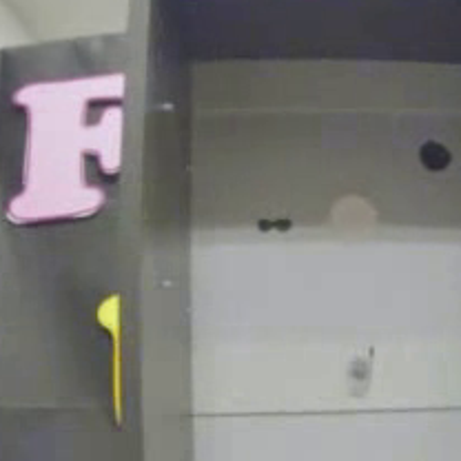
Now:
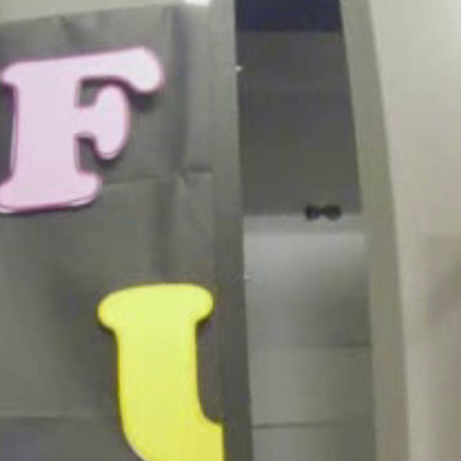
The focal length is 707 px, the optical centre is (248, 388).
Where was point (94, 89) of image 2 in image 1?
[98, 109]
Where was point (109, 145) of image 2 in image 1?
[111, 161]
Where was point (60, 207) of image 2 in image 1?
[67, 218]
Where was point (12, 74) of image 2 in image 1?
[24, 95]
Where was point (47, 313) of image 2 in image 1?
[54, 315]
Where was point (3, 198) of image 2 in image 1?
[16, 210]
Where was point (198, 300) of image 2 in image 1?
hidden
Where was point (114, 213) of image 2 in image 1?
[114, 224]
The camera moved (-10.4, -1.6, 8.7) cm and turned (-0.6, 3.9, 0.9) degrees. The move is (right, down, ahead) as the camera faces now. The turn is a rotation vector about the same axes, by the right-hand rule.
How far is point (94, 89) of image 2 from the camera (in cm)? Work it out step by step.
Match in image 1: (98, 109)
Lens distortion: too large to triangulate
Depth by eye ≈ 109.9 cm
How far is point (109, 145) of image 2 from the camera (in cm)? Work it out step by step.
Match in image 1: (111, 161)
Lens distortion: too large to triangulate
Depth by eye ≈ 108.4 cm
